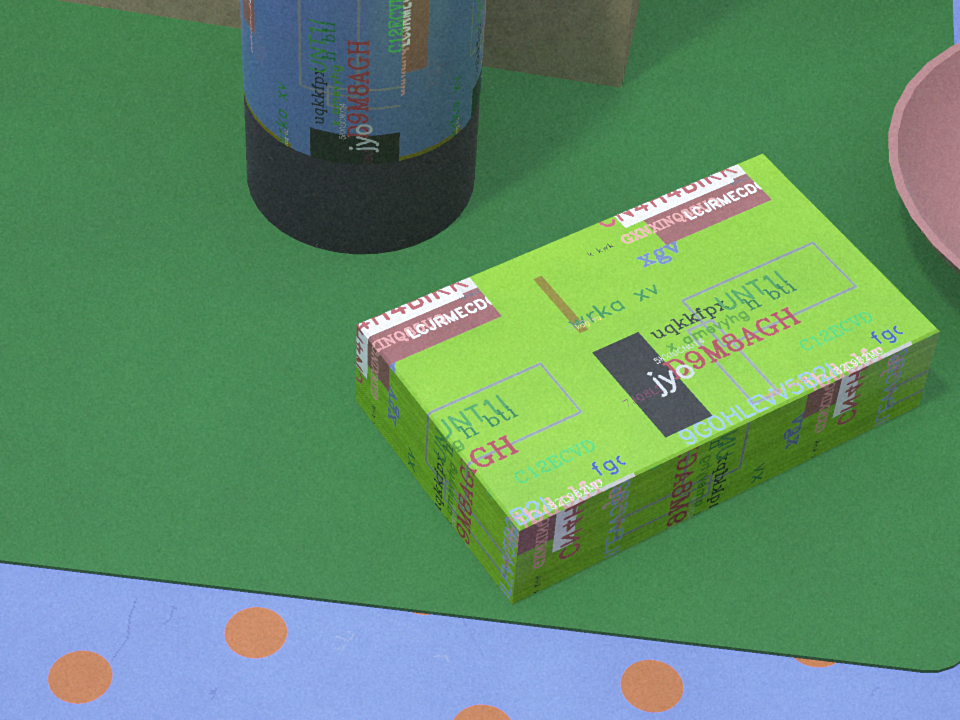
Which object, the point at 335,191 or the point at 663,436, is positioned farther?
the point at 335,191

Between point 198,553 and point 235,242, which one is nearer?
point 198,553

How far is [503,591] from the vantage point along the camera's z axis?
675 millimetres

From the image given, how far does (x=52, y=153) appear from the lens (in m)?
0.789

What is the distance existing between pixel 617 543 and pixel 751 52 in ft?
0.761

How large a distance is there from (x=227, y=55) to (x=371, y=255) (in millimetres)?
109

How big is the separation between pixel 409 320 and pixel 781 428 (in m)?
0.113

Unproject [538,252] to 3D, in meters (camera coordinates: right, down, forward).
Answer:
(0.018, -0.033, 0.718)

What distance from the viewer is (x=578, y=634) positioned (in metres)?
0.670

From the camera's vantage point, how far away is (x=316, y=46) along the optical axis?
702mm

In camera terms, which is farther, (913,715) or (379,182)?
(379,182)

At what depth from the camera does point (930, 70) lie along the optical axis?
0.787 m

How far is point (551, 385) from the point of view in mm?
683

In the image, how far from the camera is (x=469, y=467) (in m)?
0.662

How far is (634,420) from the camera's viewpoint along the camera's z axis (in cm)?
67.5

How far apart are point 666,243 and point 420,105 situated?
86 millimetres

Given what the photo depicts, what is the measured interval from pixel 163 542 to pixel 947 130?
0.300 metres

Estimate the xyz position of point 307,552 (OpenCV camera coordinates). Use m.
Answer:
(-0.050, 0.056, 0.683)

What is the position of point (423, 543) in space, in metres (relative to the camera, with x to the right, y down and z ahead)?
(-0.016, 0.053, 0.688)

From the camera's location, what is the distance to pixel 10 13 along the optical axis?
83.5 centimetres

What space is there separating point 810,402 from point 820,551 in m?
0.044
